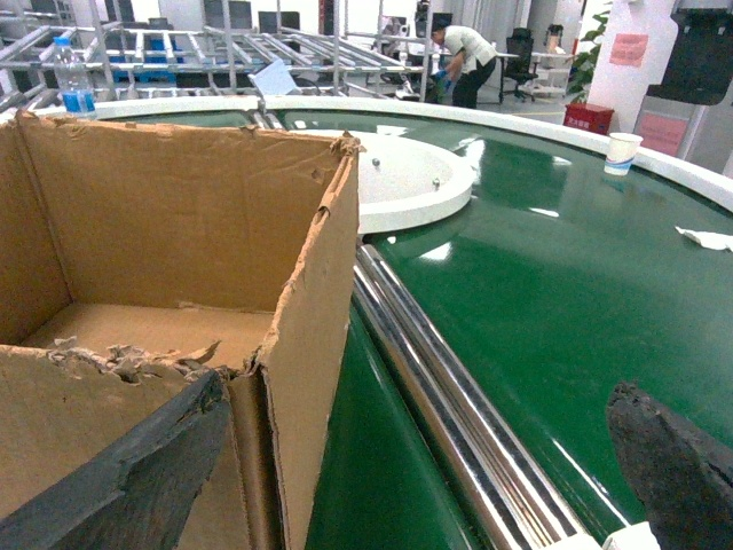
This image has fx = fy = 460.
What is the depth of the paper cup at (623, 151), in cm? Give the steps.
Actual size ≈ 9.7 cm
Opposite edges: (620, 174), (626, 133)
Apparent size = √((626 − 620)² + (174 − 133)²) = 41 px
Depth = focal length × actual size / apparent size = 460 × 9.7 / 41 = 108.8 cm
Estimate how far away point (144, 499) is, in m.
0.071
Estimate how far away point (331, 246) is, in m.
0.279
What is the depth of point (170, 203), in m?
0.441
